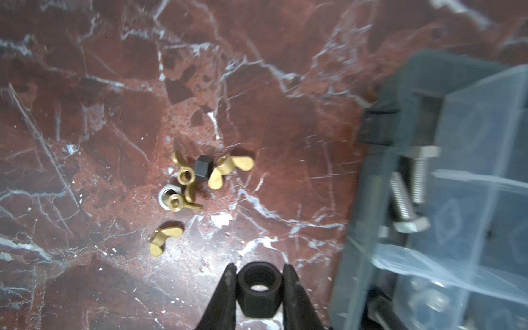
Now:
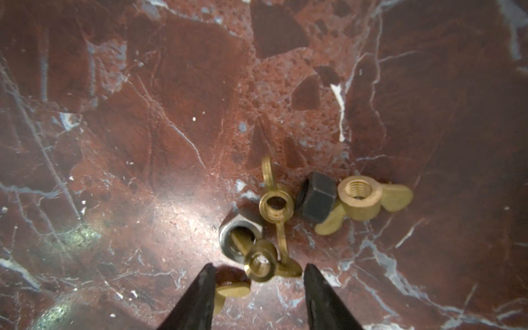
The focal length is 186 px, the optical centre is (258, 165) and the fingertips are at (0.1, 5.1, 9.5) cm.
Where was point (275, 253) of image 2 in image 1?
[184, 197]
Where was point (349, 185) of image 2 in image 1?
[219, 159]
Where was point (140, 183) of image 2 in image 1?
[114, 178]
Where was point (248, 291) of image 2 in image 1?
[181, 232]
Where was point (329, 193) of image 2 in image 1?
[203, 162]
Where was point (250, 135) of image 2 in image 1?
[172, 142]
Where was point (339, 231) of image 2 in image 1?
[224, 186]
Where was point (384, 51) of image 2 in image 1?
[229, 95]
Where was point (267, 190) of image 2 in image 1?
[181, 168]
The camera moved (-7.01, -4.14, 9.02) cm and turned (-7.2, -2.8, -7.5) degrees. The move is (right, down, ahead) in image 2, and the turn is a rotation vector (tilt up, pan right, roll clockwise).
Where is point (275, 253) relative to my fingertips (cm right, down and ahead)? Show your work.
Match in image 1: (184, 197)
Lens distortion: small
Corrected for the turn = (184, 197) rotated by (7.2, 2.8, 7.5) degrees = (193, 164)
Parallax in y = 164 - 253 = -89 px
Pixels from centre = 164 - 165 = -1 px
Depth = (focal length × move down - pixels from centre × move ahead) / parallax = (186 × (-4.14) - (-1) × 9.02) / (-89) = (-770.04 - (-9.02)) / (-89) = -761.02 / (-89) = 8.6 cm
Right of the camera ≈ 0.7 cm
Down from the camera ≈ 3.8 cm
From the fingertips = (right, down, depth) - fingertips = (0.7, 3.8, 8.6) - (0.1, 5.1, 9.5) = (0.6, -1.3, -0.9) cm
Would the fingertips close on that exact spot? maybe
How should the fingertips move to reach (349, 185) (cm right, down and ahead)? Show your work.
Match in image 1: (219, 159)
Lens distortion: small
Corrected for the turn = (219, 159) rotated by (7.2, 2.8, 7.5) degrees = (231, 131)
Parallax in x = 231 - 349 = -118 px
Pixels from centre = 231 - 258 = -27 px
Depth = (focal length × move right - pixels from centre × move ahead) / parallax = (186 × (-7.01) - (-27) × 9.02) / (-118) = (-1303.86 - (-243.54)) / (-118) = -1060.32 / (-118) = 9.0 cm
Right of the camera = (x - centre x) × depth / focal length = (349 - 258) × 9.0 / 186 = 4.4 cm
Down from the camera = (y - centre y) × depth / focal length = (185 - 165) × 9.0 / 186 = 1.0 cm
From the fingertips = (right, down, depth) - fingertips = (4.4, 1.0, 9.0) - (0.1, 5.1, 9.5) = (4.3, -4.1, -0.5) cm
Would the fingertips close on that exact spot? no
